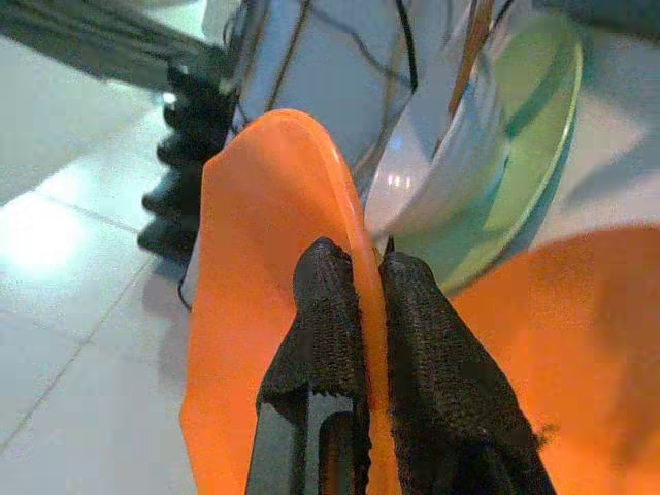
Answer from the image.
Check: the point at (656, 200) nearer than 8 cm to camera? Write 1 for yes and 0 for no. 0
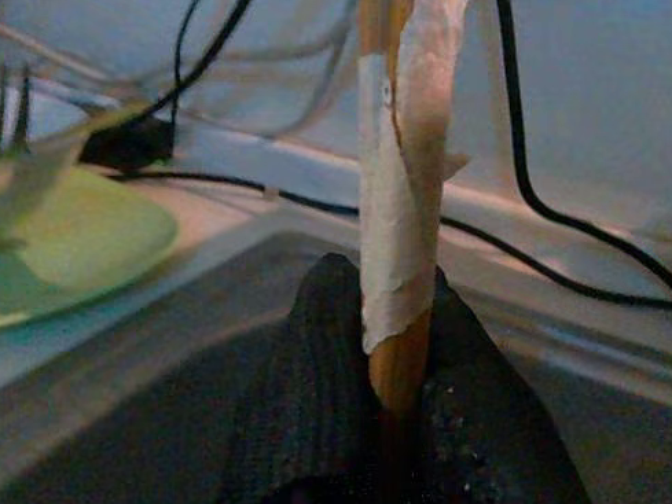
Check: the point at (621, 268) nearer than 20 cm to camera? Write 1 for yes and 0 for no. 0
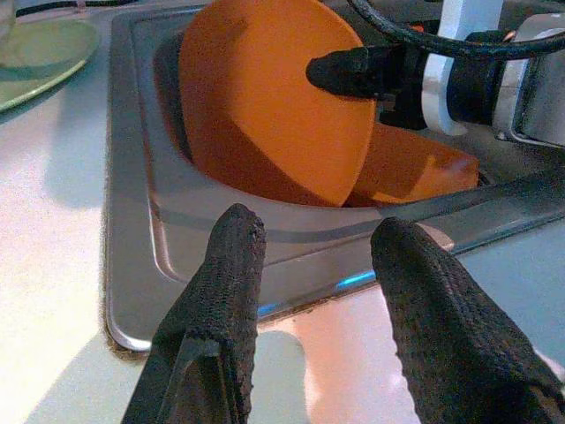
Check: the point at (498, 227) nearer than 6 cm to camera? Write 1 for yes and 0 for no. 0
